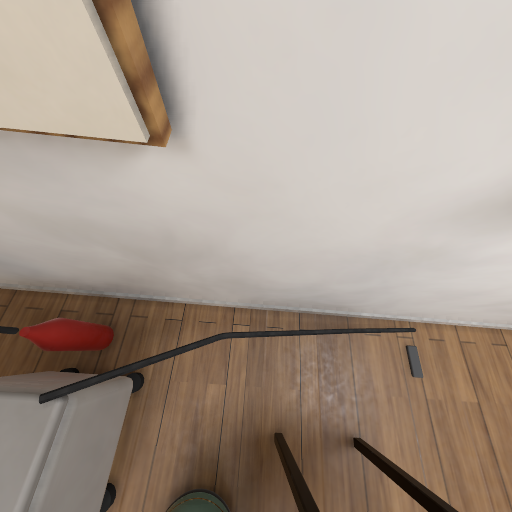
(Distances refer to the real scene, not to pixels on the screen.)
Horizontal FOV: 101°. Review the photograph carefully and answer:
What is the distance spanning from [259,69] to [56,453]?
3.947ft

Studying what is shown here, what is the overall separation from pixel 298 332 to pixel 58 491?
3.605 feet

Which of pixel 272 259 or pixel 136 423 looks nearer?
pixel 272 259

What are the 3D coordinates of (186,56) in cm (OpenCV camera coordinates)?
(-7.8, -22.3, 23.3)

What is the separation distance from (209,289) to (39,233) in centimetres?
72.0

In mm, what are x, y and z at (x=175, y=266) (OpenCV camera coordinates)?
(-336, 44, 869)

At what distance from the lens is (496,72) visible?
227mm

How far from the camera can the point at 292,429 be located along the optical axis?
4.140ft

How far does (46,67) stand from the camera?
19.3 cm

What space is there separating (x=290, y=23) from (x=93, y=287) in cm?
162.5

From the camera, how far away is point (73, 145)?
1.154 ft

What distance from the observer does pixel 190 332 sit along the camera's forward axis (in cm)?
144.6

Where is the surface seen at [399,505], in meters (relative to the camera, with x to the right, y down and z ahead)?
(0.796, 1.383, 1.155)

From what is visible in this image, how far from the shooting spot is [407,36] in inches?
8.13

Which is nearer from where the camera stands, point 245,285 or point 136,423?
point 245,285

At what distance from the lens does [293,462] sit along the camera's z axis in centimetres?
92.0

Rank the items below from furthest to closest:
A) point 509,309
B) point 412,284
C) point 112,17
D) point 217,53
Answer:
1. point 509,309
2. point 412,284
3. point 217,53
4. point 112,17

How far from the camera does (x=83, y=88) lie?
207mm

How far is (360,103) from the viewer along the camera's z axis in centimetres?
26.4

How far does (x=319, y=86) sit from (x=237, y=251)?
0.500m

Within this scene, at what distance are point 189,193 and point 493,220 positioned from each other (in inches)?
26.14

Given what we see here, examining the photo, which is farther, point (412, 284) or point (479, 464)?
point (479, 464)

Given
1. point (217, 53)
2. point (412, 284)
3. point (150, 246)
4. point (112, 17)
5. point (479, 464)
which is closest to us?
point (112, 17)
